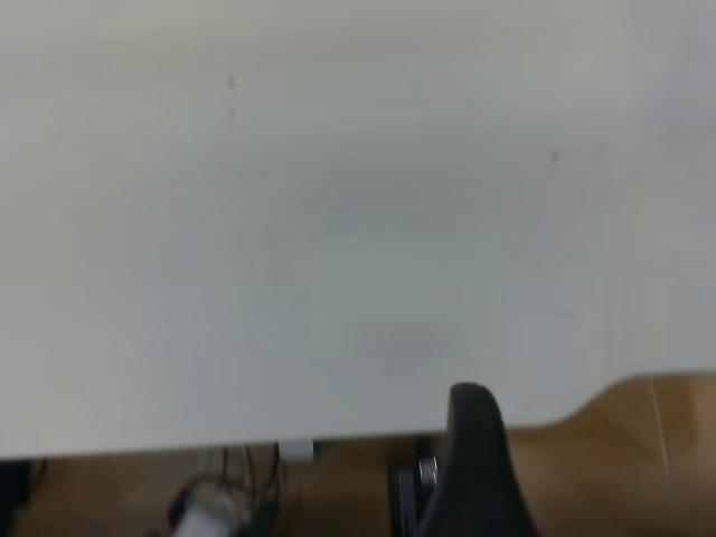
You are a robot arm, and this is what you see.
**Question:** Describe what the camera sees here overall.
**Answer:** A plain, pale surface with a few small dark marks fills most of the view. Past its lower edge is a brown area with some dark cables and other blurry items. A dark, rounded shape, probably part of the gripper, pokes up from the bottom of the picture.

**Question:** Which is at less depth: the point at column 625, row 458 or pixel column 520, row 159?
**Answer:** pixel column 520, row 159

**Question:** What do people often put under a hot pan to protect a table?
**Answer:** A trivet or heat mat

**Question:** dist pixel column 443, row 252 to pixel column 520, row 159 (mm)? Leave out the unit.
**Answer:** 76

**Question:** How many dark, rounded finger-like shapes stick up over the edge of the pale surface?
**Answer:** Just one

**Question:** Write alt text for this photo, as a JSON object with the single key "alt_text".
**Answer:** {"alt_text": "Blurry close view of a pale, lightly marked surface, with a brown area and dark cables beyond its lower edge"}

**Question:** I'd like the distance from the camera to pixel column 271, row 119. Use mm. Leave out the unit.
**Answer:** 440

